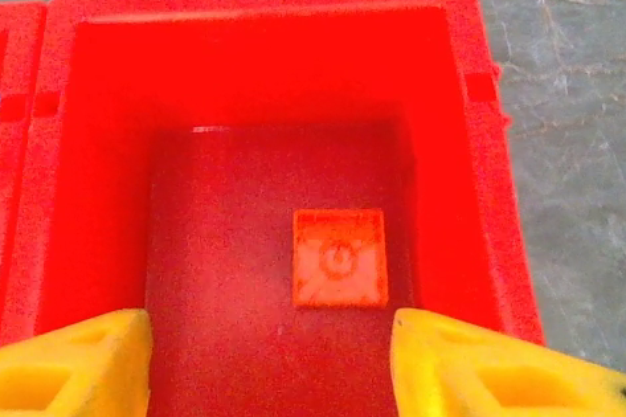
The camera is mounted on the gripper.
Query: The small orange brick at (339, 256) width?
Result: It's about 3.2cm across.
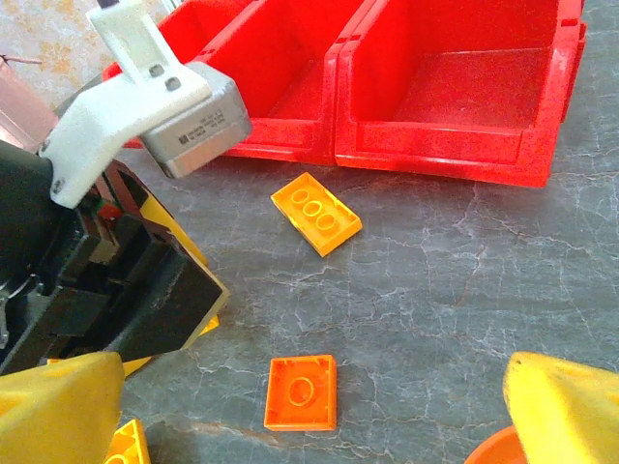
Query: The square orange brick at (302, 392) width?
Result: It's about 3.3cm across.
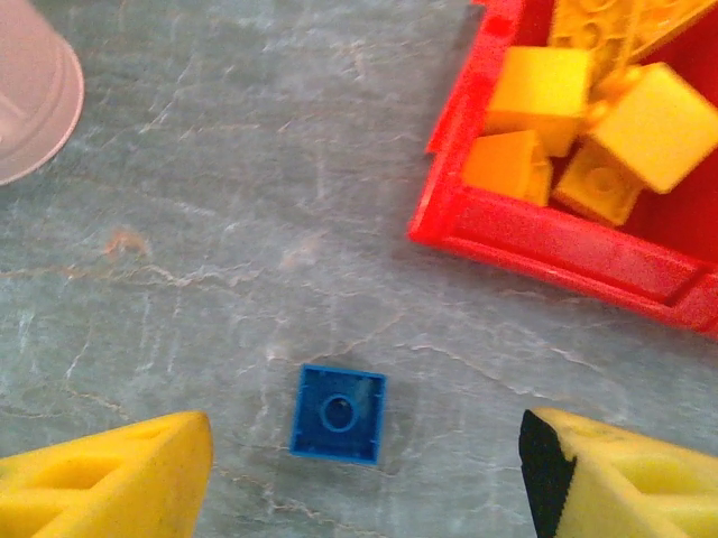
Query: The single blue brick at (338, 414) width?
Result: It's about 3.2cm across.
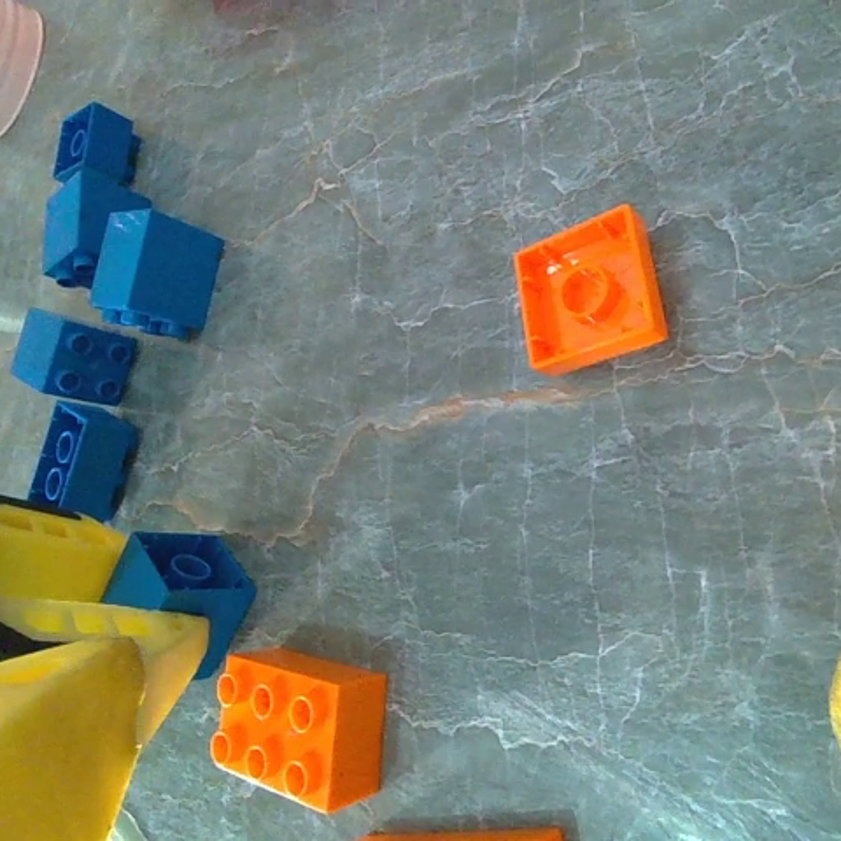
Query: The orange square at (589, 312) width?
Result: It's about 3.3cm across.
